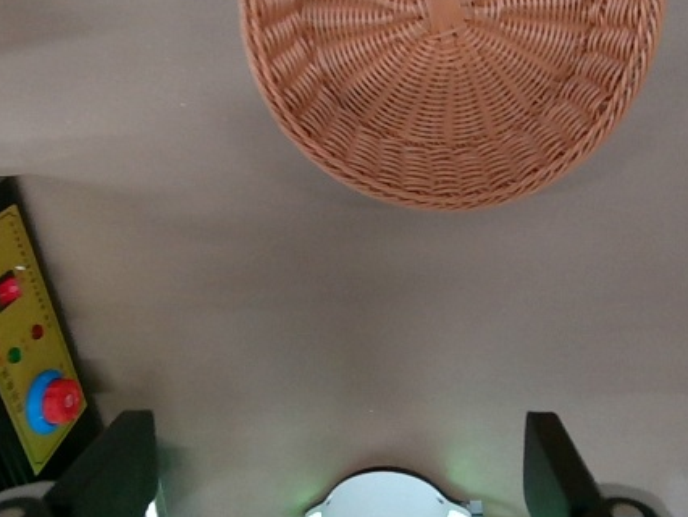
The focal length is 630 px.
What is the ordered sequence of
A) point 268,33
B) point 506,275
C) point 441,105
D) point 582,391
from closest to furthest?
point 268,33
point 441,105
point 506,275
point 582,391

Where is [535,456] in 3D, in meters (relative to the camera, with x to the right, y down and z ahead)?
(0.042, 0.043, 0.136)

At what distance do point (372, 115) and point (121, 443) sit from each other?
15.85 inches

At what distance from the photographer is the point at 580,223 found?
0.54m

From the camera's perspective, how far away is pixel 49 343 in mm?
627

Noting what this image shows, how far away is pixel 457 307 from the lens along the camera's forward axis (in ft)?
1.94

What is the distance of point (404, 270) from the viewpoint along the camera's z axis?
0.58 m

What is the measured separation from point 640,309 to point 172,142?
45.0 cm

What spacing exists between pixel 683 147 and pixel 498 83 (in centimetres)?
16.8

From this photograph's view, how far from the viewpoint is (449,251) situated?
1.852 feet

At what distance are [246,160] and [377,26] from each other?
0.538 ft

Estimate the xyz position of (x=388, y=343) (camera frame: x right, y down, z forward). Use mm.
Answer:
(44, 83, 619)

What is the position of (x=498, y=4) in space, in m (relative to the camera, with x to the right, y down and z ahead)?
(0.115, -0.189, 0.447)

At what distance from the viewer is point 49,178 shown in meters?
0.58

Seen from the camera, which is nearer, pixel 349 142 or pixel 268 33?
pixel 268 33

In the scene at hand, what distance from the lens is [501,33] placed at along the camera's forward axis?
45.7 centimetres

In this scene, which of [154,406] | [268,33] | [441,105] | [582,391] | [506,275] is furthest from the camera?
[154,406]

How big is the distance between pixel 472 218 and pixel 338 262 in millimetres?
130

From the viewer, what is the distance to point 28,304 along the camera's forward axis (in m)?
0.60

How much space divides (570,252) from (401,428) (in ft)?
0.85

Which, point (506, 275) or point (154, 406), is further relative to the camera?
point (154, 406)

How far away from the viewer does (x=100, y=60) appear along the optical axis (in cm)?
52.4
